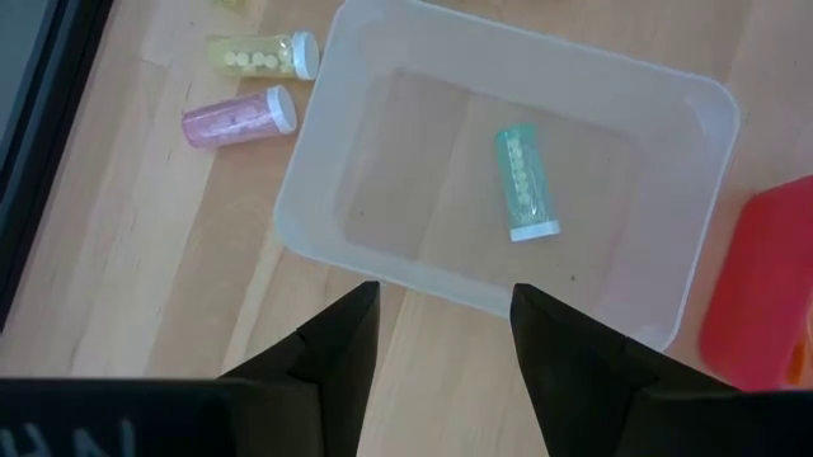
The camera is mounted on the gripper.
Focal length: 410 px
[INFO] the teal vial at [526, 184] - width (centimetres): 2
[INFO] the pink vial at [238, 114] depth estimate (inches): 9
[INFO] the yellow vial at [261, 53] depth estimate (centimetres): 25
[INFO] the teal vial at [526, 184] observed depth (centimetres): 23
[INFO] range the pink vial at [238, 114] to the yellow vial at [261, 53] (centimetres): 4
